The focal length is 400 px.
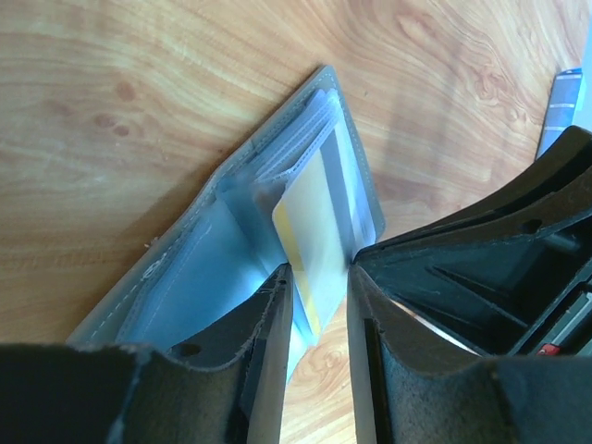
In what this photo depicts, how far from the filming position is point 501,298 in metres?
0.17

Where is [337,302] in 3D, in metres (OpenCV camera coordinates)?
(0.020, 0.039, 0.192)

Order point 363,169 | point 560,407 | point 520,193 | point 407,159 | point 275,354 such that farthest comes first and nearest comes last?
point 407,159 → point 363,169 → point 520,193 → point 275,354 → point 560,407

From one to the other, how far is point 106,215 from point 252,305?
0.177 ft

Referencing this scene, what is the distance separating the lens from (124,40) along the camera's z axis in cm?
11.6

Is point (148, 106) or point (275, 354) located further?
point (148, 106)

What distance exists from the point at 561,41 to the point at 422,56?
0.38 metres

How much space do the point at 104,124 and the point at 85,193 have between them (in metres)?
0.02

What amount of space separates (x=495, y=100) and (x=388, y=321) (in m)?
0.33

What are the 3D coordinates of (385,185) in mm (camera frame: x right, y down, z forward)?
(53, -21, 232)

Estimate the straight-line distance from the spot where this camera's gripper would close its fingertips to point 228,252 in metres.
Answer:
0.04

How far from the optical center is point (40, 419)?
31 mm

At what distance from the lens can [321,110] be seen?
0.17 m

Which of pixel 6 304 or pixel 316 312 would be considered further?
pixel 316 312

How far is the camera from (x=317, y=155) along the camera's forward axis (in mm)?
161

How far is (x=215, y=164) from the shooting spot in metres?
0.14

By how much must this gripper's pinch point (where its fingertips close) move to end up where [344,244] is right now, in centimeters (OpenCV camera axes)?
(1.4, -0.8, 4.0)

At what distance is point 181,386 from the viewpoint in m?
0.04

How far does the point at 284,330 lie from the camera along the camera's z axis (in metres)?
0.11

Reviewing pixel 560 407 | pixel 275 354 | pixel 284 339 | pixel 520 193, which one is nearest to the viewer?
pixel 560 407

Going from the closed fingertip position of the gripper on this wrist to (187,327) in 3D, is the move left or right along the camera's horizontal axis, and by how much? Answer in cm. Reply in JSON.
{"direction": "left", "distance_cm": 4.6}

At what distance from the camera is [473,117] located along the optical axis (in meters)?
0.31

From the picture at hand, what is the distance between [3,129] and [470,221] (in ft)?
0.55

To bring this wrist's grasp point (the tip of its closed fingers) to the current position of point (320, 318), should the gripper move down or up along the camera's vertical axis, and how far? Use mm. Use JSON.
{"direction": "down", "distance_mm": 25}

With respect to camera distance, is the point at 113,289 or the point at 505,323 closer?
the point at 113,289

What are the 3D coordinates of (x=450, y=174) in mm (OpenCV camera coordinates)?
(118, -36, 298)

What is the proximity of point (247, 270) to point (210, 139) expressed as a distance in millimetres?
51
